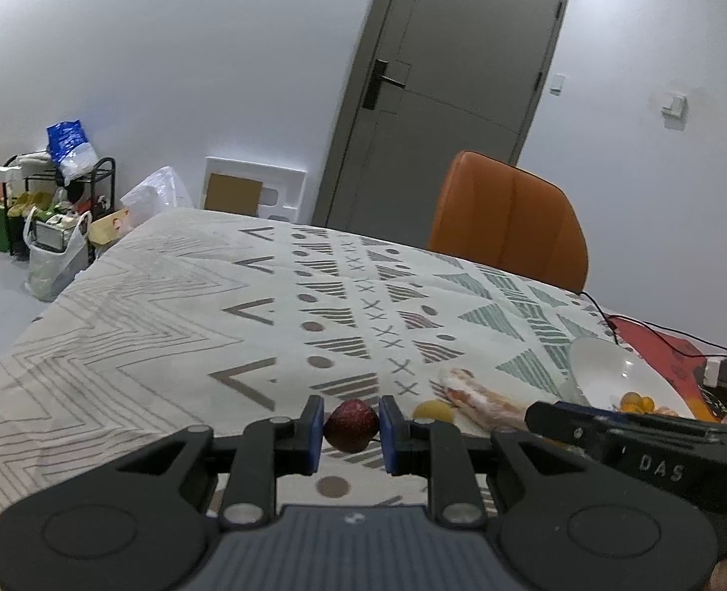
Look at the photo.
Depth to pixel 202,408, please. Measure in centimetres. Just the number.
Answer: 19.9
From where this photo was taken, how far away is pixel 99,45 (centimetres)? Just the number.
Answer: 109.8
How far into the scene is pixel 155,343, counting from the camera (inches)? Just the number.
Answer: 9.1
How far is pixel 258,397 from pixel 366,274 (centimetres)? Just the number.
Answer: 22.5
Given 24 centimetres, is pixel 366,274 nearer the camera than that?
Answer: no
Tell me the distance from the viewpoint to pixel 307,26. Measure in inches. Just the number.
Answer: 50.1
